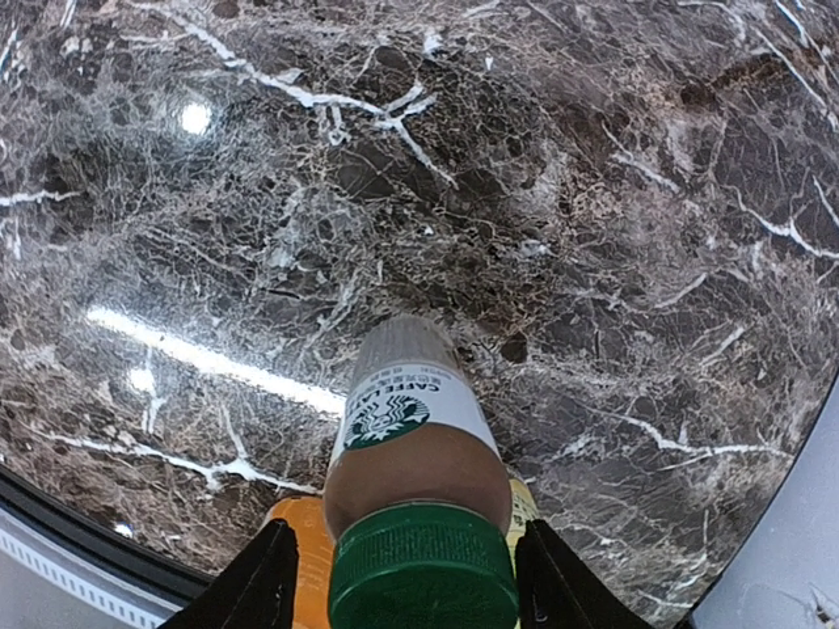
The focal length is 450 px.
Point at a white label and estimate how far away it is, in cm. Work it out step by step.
Location: (400, 399)
Edges: (345, 413), (479, 407)
Span in the image = √((479 − 345)² + (413 − 407)²) = 134 px
True span ≈ 4.1 cm
Distance from the camera = focal length × true span ÷ span in the image = 450 × 4.1 ÷ 134 = 13.8 cm
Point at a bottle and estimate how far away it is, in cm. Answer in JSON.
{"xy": [417, 501], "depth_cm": 9.1}
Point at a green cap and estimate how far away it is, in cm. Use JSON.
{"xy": [421, 564], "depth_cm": 7.2}
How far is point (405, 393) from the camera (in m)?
0.129
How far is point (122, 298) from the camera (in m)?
0.228
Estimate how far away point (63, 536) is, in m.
0.273
